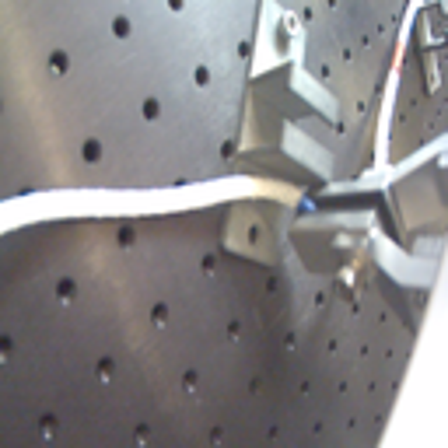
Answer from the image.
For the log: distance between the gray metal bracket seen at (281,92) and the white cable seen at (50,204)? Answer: 8.6 cm
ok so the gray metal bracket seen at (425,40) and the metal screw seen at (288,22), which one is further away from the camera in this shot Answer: the gray metal bracket
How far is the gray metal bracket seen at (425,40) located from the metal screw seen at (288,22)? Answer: 17.1 cm
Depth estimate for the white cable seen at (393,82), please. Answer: 21.0 cm
